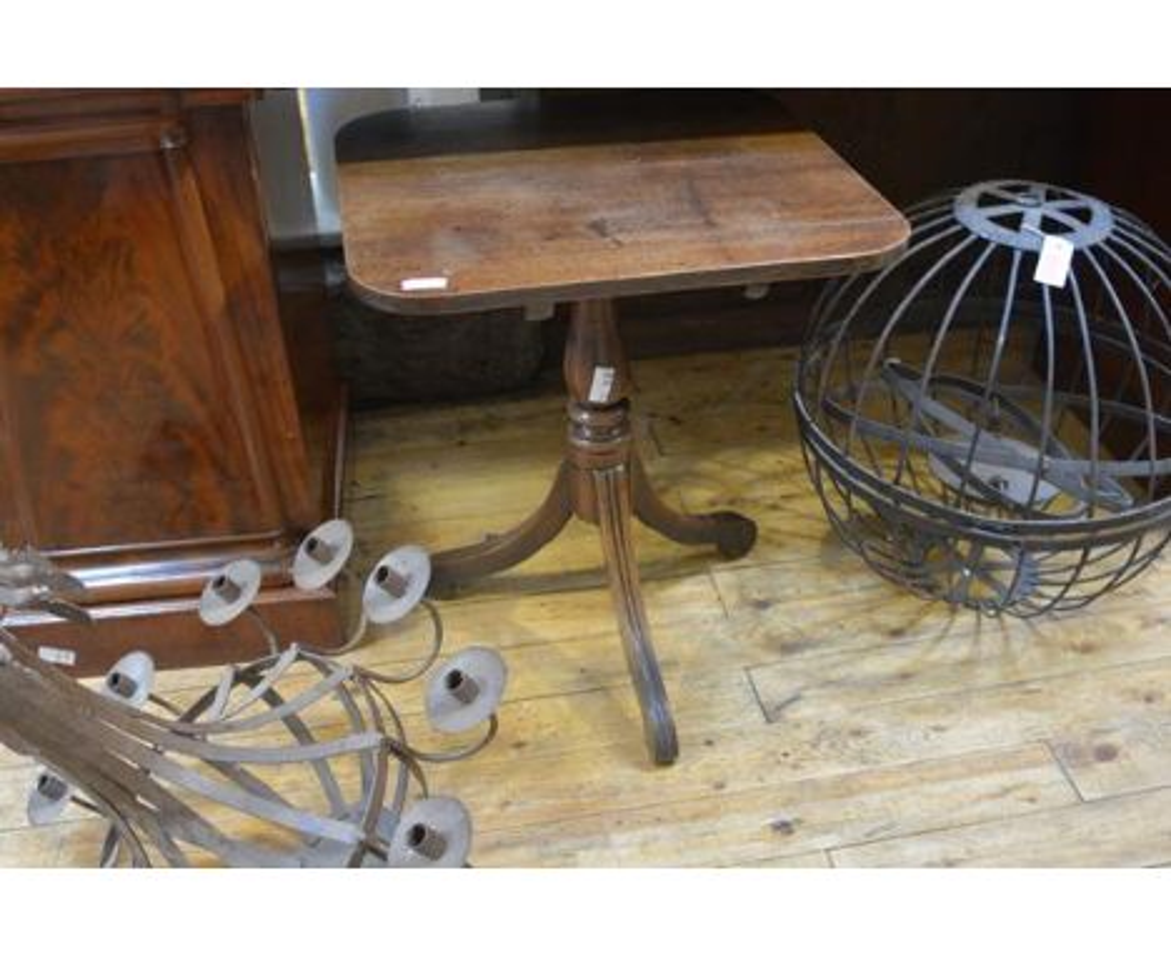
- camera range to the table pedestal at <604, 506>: 2.07 m
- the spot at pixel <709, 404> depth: 2.63 m
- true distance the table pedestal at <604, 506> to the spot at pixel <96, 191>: 0.68 m
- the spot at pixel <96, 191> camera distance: 1.83 m
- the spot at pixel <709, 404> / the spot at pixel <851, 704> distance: 0.68 m
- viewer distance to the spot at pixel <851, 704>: 2.09 m
